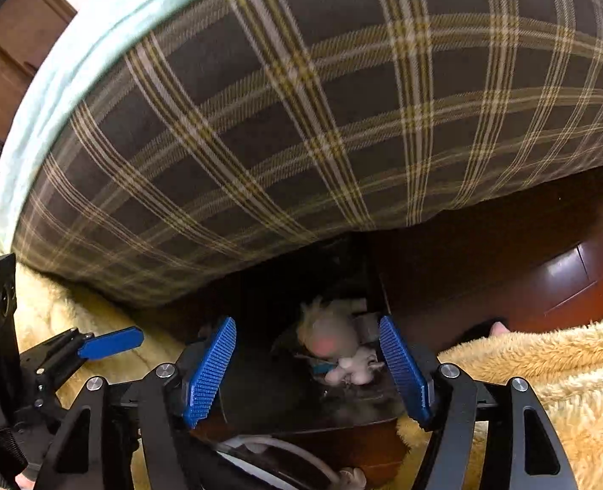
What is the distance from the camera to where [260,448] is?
342mm

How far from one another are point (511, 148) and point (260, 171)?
133 millimetres

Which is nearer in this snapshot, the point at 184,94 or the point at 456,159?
the point at 184,94

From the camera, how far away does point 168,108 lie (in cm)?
7.2

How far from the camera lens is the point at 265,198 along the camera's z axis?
0.120m

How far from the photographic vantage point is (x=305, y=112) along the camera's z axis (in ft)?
0.269

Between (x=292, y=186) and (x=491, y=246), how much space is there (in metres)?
0.374

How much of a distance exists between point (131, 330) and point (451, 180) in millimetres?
249

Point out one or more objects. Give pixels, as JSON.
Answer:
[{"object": "plush toy", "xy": [336, 344]}]

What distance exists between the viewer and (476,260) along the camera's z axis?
33.7 centimetres

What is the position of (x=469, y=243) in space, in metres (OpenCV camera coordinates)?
(0.260, -0.004, 0.346)

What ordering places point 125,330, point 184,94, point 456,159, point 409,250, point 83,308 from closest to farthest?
1. point 184,94
2. point 456,159
3. point 125,330
4. point 83,308
5. point 409,250

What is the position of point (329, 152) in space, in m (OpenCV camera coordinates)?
(0.011, -0.037, 0.100)

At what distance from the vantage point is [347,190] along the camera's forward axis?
0.124 metres

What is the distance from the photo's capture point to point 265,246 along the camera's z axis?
163 millimetres

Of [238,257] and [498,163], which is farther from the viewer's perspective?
[238,257]

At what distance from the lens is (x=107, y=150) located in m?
0.079

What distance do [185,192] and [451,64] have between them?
11.9 cm
